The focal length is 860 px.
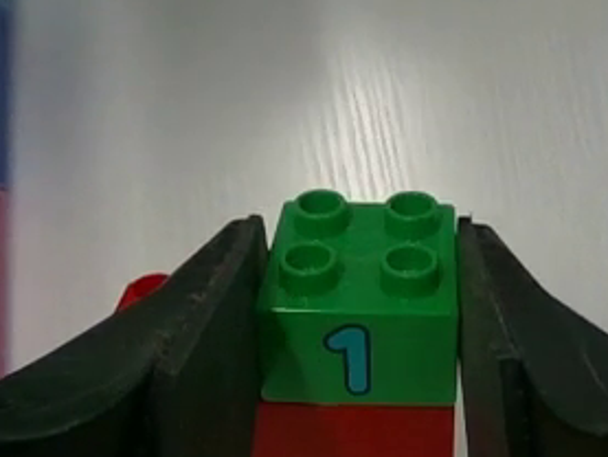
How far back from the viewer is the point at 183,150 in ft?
1.129

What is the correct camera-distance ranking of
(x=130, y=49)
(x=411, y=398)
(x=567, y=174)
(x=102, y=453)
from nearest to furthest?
(x=102, y=453) → (x=411, y=398) → (x=567, y=174) → (x=130, y=49)

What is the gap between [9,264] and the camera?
347mm

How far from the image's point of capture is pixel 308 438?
0.143 meters

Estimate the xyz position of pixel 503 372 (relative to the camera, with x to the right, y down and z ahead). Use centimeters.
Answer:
(2.0, 1.4, 8.4)

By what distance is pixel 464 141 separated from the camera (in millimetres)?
327

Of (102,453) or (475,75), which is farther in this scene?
(475,75)

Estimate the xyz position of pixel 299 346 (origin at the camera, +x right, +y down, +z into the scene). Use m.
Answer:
(0.000, 0.017, 0.133)

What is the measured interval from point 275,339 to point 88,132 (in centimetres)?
24.0

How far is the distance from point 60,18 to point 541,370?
0.322 meters

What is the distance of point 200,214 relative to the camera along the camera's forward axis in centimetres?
33.8

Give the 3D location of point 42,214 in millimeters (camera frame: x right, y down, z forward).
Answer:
(-101, -6, 348)

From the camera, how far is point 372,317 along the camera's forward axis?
0.422 feet

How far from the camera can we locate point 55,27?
363mm

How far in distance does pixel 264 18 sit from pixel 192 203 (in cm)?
8.1

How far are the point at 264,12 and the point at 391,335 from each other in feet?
0.803

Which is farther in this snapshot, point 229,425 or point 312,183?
point 312,183

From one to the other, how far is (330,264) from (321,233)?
1.2cm

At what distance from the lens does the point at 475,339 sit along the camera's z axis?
110mm

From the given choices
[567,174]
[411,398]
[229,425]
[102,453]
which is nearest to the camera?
[102,453]

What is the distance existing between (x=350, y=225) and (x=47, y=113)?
0.241m

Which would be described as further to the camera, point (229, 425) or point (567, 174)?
point (567, 174)

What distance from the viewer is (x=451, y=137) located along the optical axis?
32.8cm
